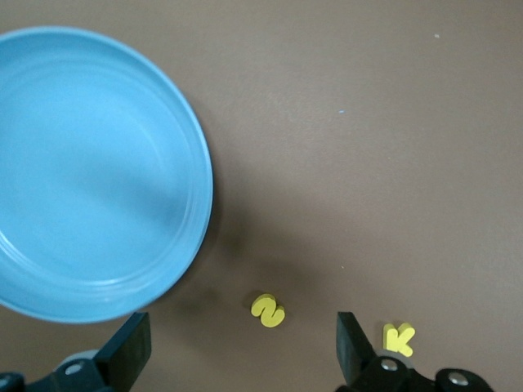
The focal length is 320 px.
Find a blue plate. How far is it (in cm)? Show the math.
Pixel: (90, 171)
Endpoints: (106, 37), (106, 319)
Size in the image = 319 - 37 = 282 px
Actual size ≈ 19.1 cm
Depth = focal length * actual size / size in the image = 320 * 19.1 / 282 = 21.7 cm
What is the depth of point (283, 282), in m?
0.246
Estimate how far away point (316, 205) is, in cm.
23.9
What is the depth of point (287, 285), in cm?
24.7
